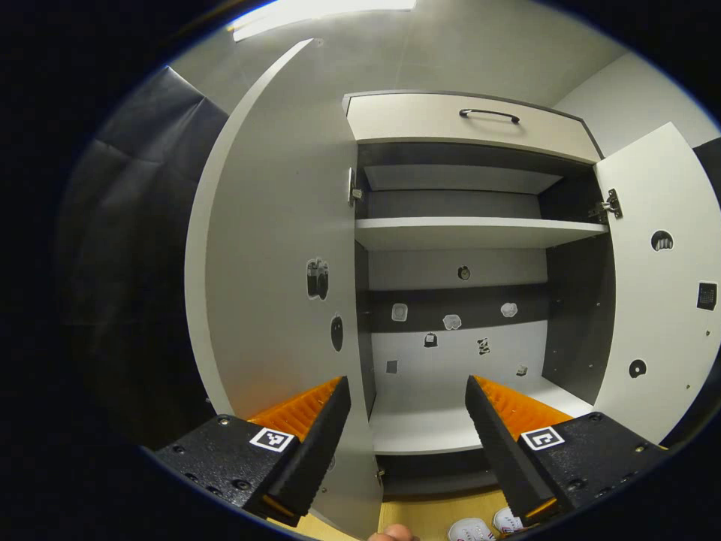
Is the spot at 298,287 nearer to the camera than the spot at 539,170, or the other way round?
The spot at 298,287.
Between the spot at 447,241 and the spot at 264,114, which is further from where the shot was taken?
The spot at 447,241.
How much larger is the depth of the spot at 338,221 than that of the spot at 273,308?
Approximately 13.8 cm.
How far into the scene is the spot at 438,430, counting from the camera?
Approximately 35.6 cm.
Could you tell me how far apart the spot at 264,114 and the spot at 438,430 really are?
Approximately 56.2 cm.
